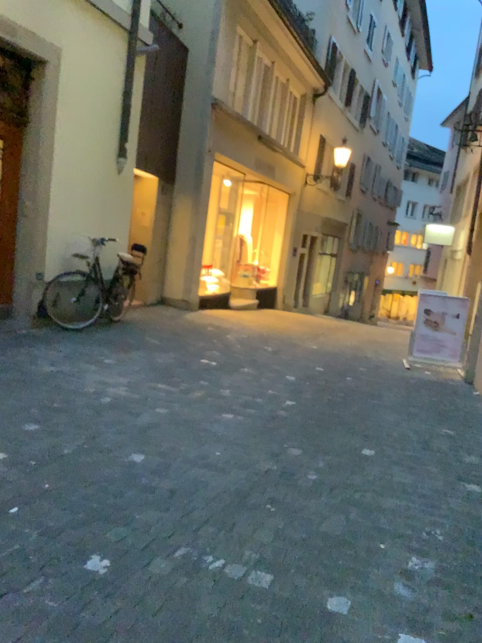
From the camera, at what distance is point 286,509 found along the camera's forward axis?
2688 millimetres

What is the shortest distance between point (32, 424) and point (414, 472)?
2.42 m

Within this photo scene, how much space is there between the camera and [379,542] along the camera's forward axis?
247 cm

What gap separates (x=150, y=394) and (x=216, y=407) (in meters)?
0.55

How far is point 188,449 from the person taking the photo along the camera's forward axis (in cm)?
334

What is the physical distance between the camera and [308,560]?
2.28 metres

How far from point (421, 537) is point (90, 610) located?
5.08 ft

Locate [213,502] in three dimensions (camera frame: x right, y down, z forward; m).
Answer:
(-0.13, 0.94, 2.69)

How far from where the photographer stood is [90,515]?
8.09ft

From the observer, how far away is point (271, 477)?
10.0 feet

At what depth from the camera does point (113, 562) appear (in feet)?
6.99

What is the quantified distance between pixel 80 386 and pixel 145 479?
5.35 ft

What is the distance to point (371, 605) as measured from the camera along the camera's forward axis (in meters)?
2.03

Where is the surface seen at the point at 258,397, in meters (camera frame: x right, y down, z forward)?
(0.16, 0.71, 4.65)

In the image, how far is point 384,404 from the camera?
4.88 m

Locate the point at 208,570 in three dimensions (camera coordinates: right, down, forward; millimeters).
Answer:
(-126, 1014, 2139)

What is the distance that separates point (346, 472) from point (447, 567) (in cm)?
96
